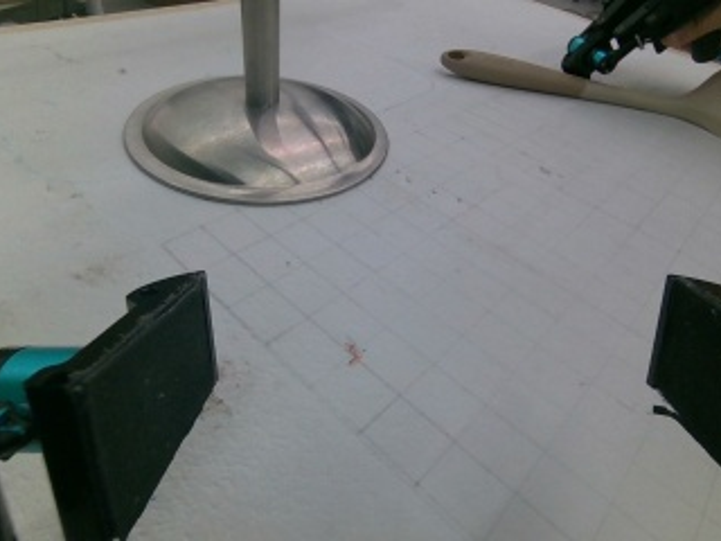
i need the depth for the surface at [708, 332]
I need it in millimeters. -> 80 millimeters.
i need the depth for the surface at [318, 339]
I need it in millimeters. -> 187 millimeters.
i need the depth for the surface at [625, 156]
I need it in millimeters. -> 333 millimeters.
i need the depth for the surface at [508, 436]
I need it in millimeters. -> 165 millimeters.
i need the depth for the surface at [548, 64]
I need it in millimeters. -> 458 millimeters.
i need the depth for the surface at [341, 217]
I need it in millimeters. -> 244 millimeters.
